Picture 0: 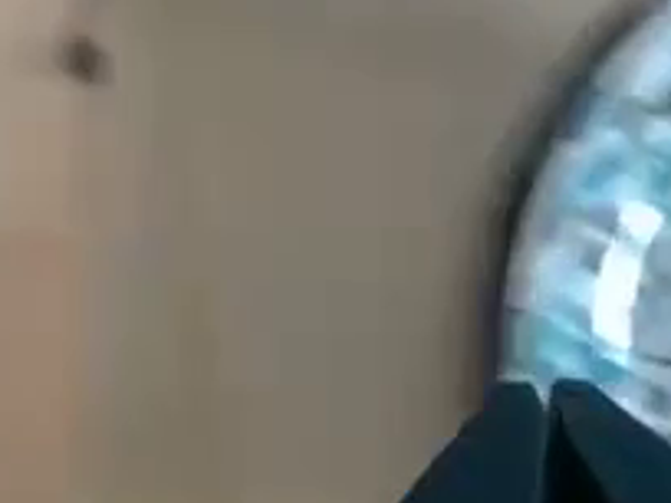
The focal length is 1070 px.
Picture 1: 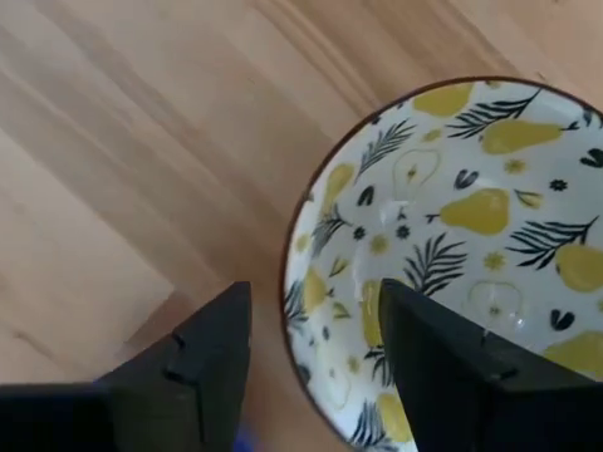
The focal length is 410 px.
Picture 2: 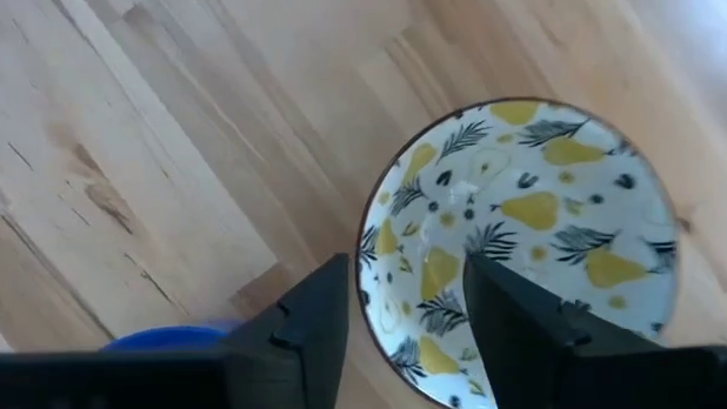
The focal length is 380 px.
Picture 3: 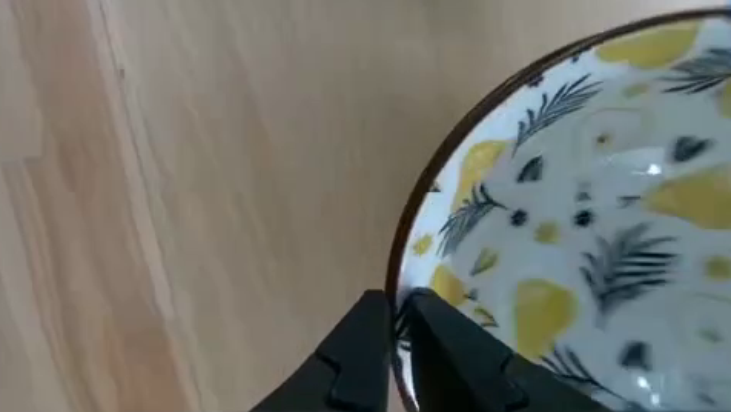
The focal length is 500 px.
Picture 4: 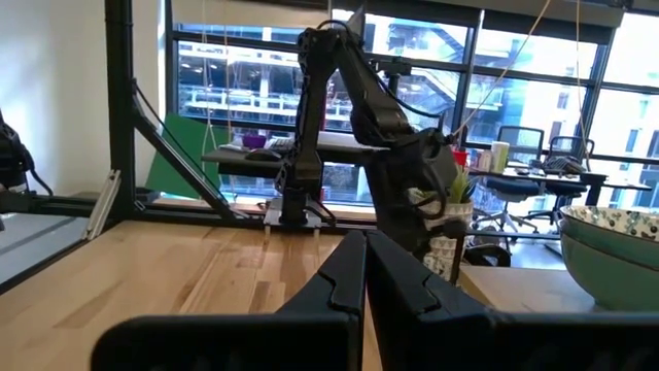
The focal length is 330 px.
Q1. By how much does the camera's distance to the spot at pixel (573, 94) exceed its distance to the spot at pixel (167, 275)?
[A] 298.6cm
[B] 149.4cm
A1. A

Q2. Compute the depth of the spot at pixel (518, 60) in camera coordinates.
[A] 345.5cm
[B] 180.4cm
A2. A

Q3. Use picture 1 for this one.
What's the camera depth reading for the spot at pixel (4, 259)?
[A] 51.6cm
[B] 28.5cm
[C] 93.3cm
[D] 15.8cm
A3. D

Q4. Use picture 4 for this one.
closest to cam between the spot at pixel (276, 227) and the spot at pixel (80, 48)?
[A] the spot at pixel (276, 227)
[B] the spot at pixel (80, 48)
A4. A

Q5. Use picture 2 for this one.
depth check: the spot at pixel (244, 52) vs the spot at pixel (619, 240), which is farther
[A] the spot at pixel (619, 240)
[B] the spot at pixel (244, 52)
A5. B

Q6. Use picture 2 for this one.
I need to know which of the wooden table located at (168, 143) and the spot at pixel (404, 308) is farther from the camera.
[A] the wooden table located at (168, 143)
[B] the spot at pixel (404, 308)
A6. A

